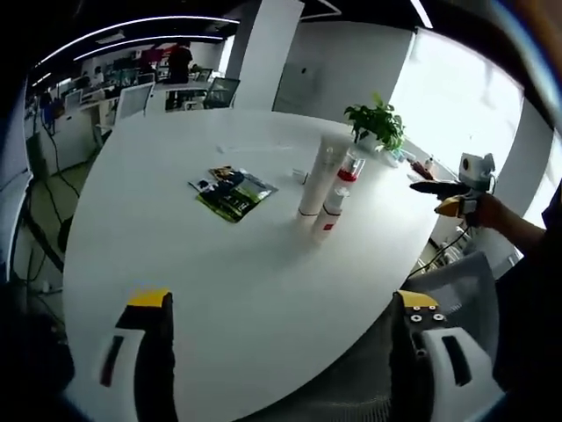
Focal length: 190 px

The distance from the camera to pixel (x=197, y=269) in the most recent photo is 25 cm.
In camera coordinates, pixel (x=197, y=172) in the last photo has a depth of 42 cm.
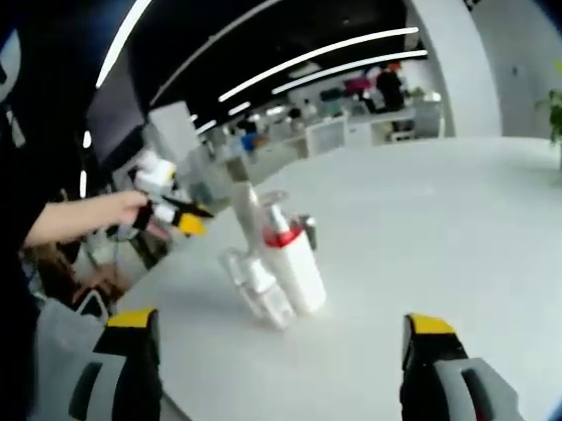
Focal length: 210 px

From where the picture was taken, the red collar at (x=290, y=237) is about 22 cm away.
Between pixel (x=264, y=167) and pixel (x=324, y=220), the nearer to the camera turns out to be pixel (x=324, y=220).
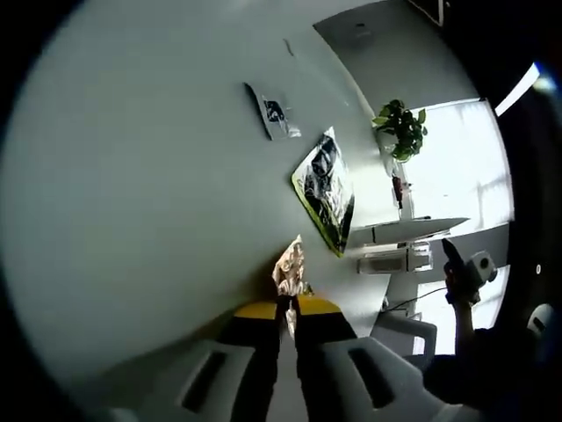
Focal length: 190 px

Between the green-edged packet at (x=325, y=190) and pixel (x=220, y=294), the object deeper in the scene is the green-edged packet at (x=325, y=190).
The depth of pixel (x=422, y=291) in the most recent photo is 201 cm.
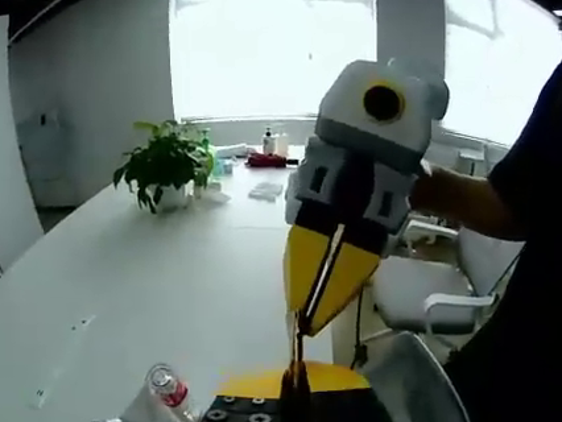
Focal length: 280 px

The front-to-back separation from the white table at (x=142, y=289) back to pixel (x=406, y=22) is 117 cm.
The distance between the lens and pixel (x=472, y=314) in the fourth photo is 87 cm.
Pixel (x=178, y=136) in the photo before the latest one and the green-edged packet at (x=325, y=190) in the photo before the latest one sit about 16 cm from each other.
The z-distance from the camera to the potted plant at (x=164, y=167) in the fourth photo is 95 cm.
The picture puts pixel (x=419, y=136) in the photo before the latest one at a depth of 77 cm.
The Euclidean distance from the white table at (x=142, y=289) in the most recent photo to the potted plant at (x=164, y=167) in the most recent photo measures 48 cm.
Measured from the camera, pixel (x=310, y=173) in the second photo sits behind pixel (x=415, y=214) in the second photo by 51 cm.
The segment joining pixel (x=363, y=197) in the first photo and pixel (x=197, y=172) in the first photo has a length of 48 cm.
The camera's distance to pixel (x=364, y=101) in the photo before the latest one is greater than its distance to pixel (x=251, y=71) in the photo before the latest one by 87 cm.
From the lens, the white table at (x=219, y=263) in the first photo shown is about 27 cm away.
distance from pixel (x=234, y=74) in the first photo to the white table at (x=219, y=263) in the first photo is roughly 307 cm
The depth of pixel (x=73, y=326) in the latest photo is 50 cm.
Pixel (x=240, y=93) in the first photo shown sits 241 cm from the camera.
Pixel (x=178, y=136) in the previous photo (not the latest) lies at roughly 9 cm from the camera.
